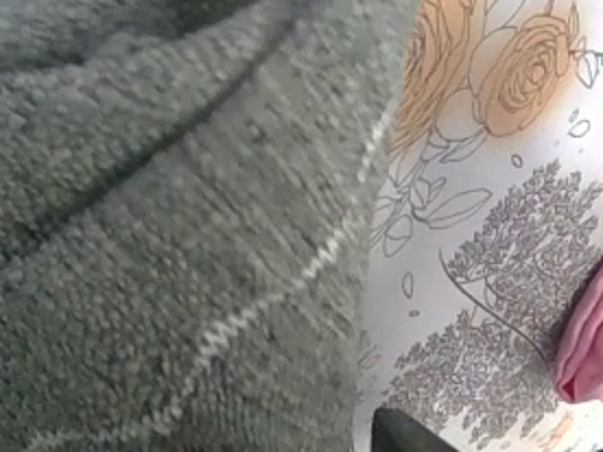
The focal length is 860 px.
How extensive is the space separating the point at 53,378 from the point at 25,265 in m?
0.015

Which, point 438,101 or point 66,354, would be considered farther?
point 438,101

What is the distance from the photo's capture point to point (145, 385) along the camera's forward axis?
0.093 meters

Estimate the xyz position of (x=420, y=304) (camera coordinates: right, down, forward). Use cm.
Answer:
(2.8, 1.9, 20.5)

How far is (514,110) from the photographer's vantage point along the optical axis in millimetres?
189

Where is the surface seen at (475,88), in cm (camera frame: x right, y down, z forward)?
(3.4, -2.7, 17.6)

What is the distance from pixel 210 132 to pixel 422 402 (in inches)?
6.57

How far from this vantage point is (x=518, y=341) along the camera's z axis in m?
0.255

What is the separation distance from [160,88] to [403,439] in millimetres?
67

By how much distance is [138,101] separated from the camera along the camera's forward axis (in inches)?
3.16

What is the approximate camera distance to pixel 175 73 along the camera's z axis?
0.266ft

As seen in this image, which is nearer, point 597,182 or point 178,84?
point 178,84

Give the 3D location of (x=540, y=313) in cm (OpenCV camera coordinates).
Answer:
(6.9, 2.6, 25.4)

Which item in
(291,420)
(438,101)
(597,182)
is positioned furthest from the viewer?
(597,182)

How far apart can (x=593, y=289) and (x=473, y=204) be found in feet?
0.272

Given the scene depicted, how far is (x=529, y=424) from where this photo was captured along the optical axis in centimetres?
29.9

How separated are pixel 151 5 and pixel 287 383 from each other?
45mm

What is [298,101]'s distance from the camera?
0.087 meters

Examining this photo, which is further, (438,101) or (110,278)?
(438,101)

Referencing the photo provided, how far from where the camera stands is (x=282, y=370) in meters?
0.100

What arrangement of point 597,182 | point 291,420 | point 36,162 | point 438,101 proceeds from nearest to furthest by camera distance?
point 36,162, point 291,420, point 438,101, point 597,182

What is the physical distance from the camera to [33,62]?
0.085 meters
